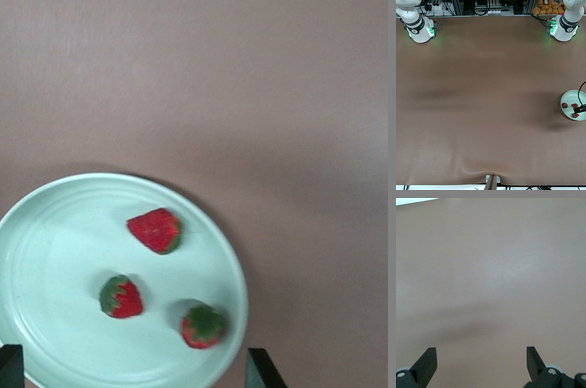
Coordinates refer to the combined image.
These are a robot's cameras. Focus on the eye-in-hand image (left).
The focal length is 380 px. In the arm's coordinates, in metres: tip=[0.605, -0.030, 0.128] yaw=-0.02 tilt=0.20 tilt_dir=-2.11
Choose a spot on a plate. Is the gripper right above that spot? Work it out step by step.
Plate: pixel (50, 271)
Spot straight below the gripper: (162, 263)
Error right in the picture ≈ -0.090 m
Error up in the picture ≈ -0.008 m
Picture right, in the arm's axes = (cos(yaw), sin(yaw)) = (cos(-0.02), sin(-0.02)) = (1.000, -0.020)
Picture up, in the arm's axes = (-sin(yaw), cos(yaw)) = (0.020, 1.000)
Move = error right × picture right + error up × picture up = -0.090 × (1.000, -0.020) + (-0.008) × (0.020, 1.000) = (-0.090, -0.006) m
New position = tip + move = (0.605, -0.030) + (-0.090, -0.006) = (0.515, -0.036) m
Length of the move = √((-0.090)² + (-0.006)²) = 0.090 m
Lined up (within 0.02 m)? 0.090 ≥ 0.02, so no
